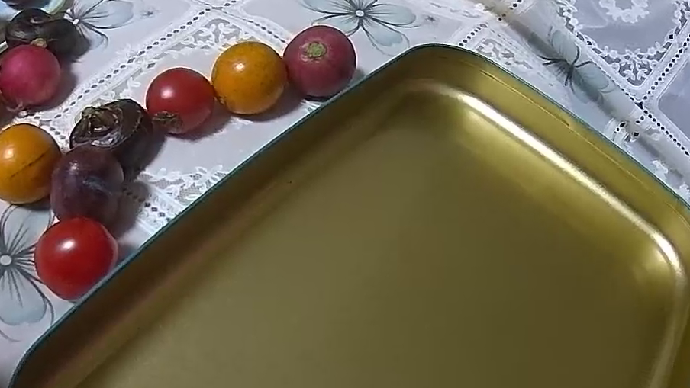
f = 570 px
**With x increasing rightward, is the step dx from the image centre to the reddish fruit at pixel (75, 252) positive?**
no

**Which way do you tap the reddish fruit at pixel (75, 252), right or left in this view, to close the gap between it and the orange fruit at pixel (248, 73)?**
right

